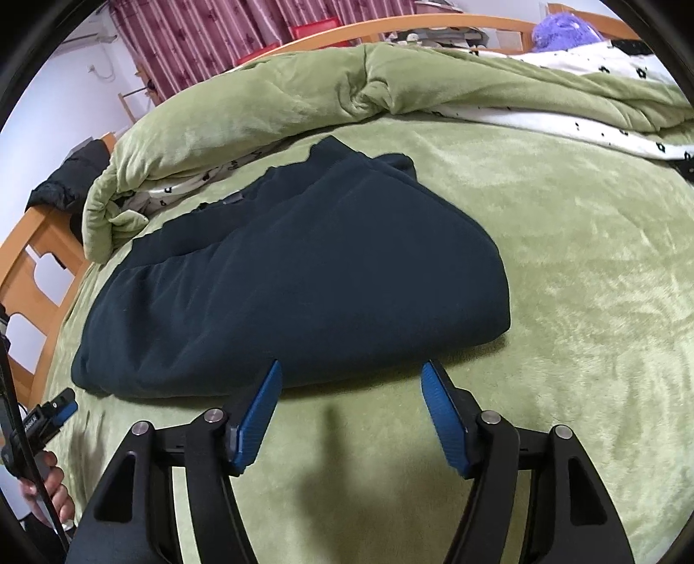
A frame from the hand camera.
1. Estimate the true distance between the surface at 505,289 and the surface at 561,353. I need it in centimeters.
Approximately 6.3 cm.
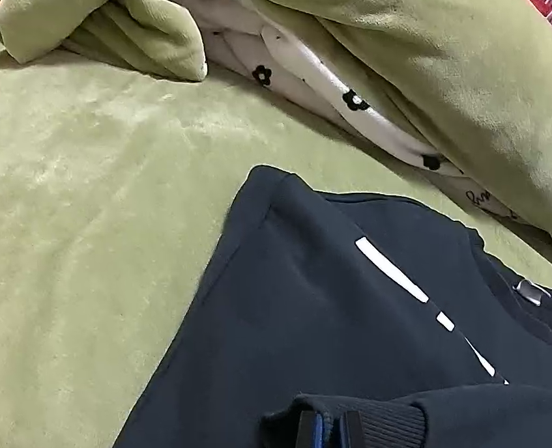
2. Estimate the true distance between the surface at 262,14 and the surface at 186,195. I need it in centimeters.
Approximately 23.9 cm.
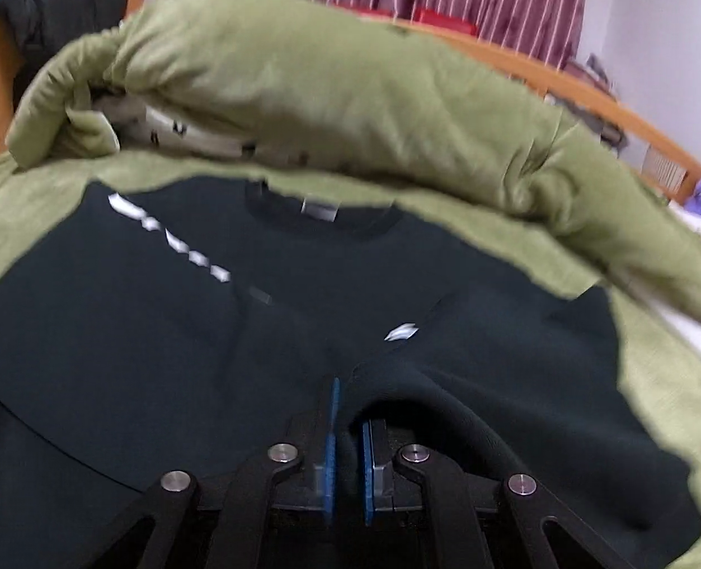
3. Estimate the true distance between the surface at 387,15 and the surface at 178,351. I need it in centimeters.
Approximately 207.8 cm.
